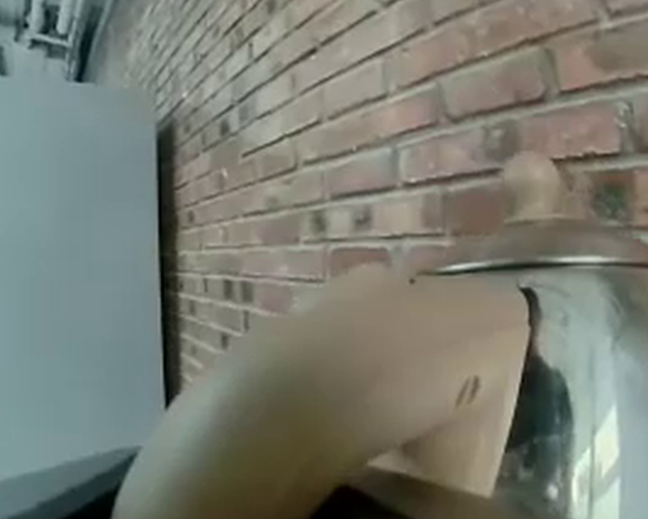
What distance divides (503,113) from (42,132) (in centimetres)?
89.1

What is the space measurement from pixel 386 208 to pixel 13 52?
2910 millimetres

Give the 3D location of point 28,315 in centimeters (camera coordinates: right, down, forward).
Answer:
(-66.0, 12.9, 65.0)

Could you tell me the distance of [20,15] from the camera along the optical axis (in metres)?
1.748

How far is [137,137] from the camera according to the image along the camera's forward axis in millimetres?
837

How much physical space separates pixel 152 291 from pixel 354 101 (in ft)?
2.226

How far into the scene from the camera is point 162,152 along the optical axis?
40.13 inches

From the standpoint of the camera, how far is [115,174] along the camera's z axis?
79.8 centimetres

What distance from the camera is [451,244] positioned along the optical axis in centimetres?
40.4

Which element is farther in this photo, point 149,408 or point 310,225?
point 149,408

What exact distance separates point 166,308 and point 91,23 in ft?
7.464

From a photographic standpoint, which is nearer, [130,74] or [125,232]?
[125,232]

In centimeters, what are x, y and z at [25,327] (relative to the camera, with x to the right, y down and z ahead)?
(-66.4, 15.8, 64.4)

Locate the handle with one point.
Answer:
(276, 449)

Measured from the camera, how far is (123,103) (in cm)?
80.7

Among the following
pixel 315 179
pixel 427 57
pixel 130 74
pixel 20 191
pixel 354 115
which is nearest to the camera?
pixel 427 57

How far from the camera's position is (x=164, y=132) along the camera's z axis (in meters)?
1.005

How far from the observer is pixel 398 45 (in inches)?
16.96
